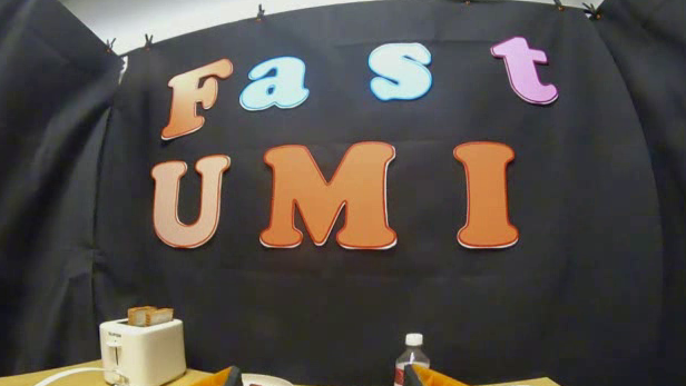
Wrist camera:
What distance separates the white toaster located at <143, 349> from the camera (cm)? Just the number. Answer: 56
Tell me how far it is between the white toaster located at <143, 349> and point <167, 110>. In cm, please. Just the number. Answer: 88
What depth would a depth sensor at the camera report for point <167, 110> (cm)? Just the number. Answer: 109
How far back from the lens is point <411, 319> (cm)? Just the number. Answer: 79
Estimate how far from the lens point <125, 283> is. In cm, please. Just the number. Answer: 93
Give the depth of point <43, 115> relative to the camera. In cm, please. Just the number. Answer: 81
Range to point <315, 223> (cm)? Just the number. Answer: 90
